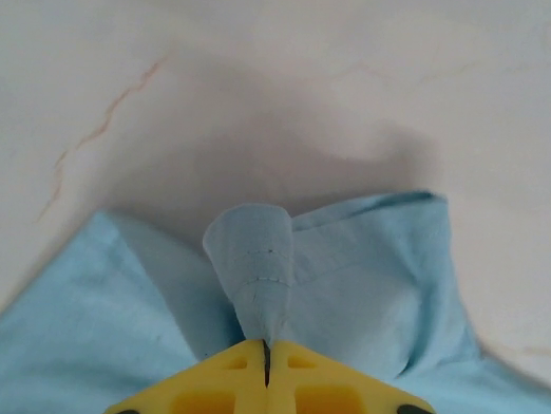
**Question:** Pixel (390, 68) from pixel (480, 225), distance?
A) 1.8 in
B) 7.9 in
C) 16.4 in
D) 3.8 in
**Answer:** D)

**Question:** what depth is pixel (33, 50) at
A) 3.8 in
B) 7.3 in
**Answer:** B)

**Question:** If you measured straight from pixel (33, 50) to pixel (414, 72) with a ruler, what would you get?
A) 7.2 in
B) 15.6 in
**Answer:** A)

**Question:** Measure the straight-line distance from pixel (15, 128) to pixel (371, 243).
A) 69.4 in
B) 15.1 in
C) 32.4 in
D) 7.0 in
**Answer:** D)

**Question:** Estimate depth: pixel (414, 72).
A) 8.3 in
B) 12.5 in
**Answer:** A)

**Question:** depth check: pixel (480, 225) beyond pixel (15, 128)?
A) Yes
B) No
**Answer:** A)

